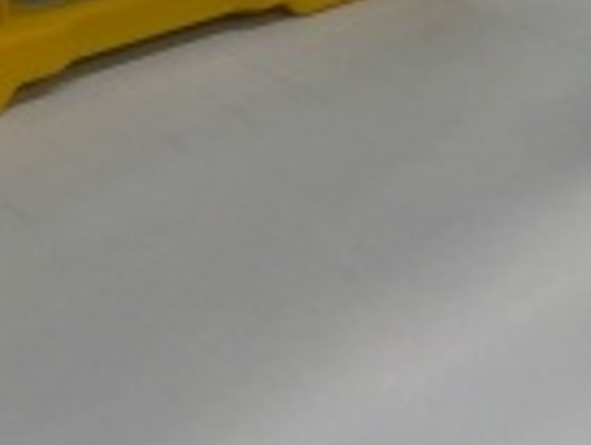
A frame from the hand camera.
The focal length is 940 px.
The direct distance between the surface at 338,403 and the surface at 286,330 works out to 26 mm.
Of the two, the surface at 537,166 and the surface at 342,295, the farther is the surface at 537,166.
The depth of the surface at 286,330 is 227 mm.
Comparing the surface at 338,403 and the surface at 118,192, the smaller distance from the camera belongs to the surface at 338,403.
The distance of the surface at 140,127 from the surface at 537,166 is about 129 mm.
